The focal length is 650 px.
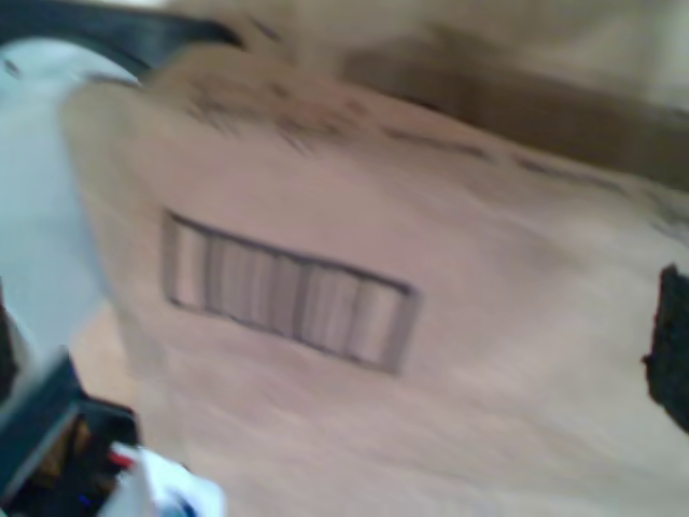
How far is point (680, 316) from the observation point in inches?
4.74

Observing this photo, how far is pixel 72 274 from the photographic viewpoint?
24.4 cm

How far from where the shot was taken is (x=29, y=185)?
23.2cm

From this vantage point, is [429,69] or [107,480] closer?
[429,69]

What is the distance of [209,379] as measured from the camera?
0.283m

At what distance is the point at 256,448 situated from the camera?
310 millimetres

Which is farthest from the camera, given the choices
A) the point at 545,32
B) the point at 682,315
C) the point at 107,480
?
the point at 107,480

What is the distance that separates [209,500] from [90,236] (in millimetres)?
181

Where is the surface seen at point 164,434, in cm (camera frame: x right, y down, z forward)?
(-9.0, 8.7, 33.2)

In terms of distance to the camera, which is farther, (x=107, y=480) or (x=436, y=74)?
(x=107, y=480)

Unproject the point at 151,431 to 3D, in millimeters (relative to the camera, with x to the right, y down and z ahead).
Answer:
(-97, 85, 334)

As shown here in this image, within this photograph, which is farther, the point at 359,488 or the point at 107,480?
the point at 107,480

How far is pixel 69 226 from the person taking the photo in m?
0.242

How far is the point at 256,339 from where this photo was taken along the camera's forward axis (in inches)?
9.91

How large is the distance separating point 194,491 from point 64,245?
18.0 centimetres

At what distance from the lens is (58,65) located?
27.4 cm

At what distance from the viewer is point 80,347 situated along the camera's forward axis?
0.436m

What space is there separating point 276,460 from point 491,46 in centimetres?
20.6

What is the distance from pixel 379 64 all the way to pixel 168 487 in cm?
25.8

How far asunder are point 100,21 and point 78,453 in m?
0.382

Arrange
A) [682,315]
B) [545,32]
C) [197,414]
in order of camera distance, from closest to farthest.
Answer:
[682,315]
[545,32]
[197,414]

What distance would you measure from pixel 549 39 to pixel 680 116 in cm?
5.3

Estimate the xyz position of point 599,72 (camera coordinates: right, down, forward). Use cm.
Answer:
(8.7, -6.5, 22.5)
